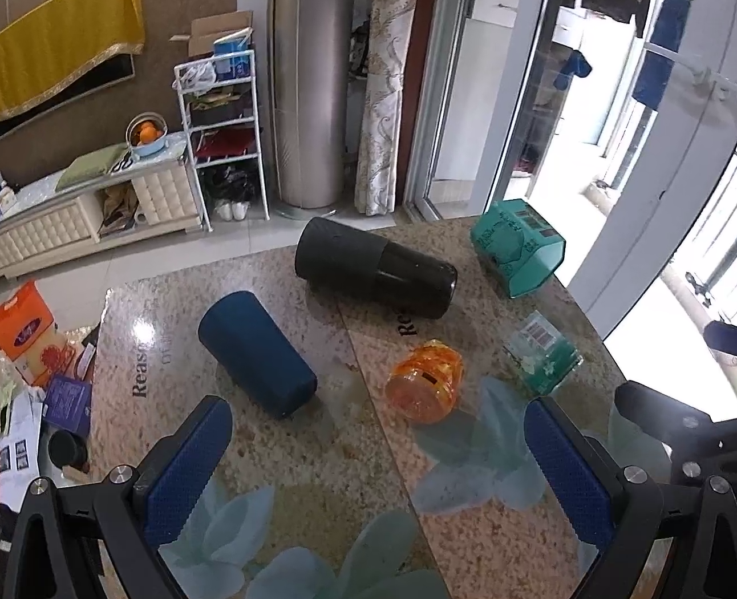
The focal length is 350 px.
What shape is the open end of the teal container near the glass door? Hexagonal
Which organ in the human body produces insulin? The pancreas
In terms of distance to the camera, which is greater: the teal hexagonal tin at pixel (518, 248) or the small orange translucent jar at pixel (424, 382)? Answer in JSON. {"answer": "teal hexagonal tin"}
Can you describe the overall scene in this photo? Several containers lie on their sides on a glossy, speckled stone-look tabletop decorated with pale flowers, with dark gripper parts at the lower edges. Behind the table is a room with a low cabinet, a white shelf rack, a curtain and glass doors leading to a bright area.
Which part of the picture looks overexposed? The area beyond the glass doors
